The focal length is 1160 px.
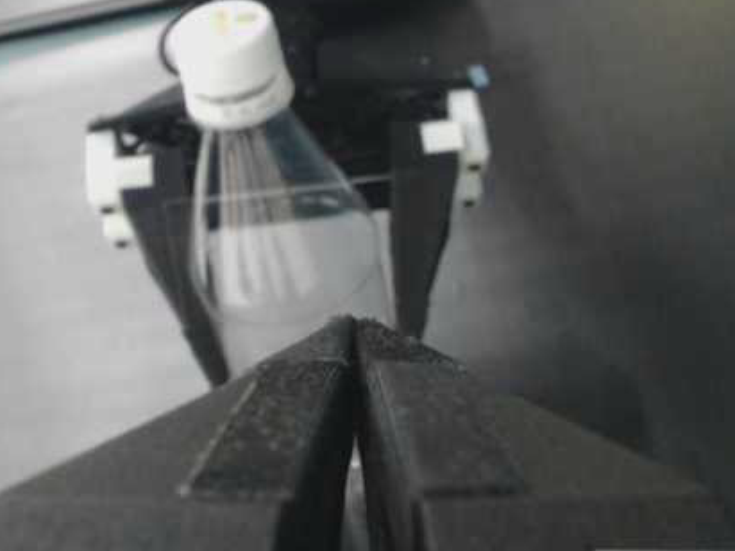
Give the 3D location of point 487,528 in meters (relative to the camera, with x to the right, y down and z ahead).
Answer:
(0.009, 0.018, 0.083)

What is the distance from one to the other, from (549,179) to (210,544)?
0.52 metres

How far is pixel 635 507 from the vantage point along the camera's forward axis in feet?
0.28

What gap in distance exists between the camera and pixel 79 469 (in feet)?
0.31

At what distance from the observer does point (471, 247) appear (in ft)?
1.83

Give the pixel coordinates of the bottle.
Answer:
(281, 240)

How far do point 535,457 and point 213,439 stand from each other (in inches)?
1.11

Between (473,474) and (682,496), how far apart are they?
16 mm

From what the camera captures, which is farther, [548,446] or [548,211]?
[548,211]

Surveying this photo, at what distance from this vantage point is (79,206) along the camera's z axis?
65.2 centimetres

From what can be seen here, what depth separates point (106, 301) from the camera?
1.914 ft

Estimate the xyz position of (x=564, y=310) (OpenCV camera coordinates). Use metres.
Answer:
(0.086, 0.015, 0.512)

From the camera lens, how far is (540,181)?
58.6 cm

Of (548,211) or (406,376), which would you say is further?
(548,211)

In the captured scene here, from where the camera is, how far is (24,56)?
811 mm

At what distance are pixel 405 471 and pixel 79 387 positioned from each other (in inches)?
18.11

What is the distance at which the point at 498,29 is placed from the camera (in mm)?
706

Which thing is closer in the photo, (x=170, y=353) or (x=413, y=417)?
(x=413, y=417)
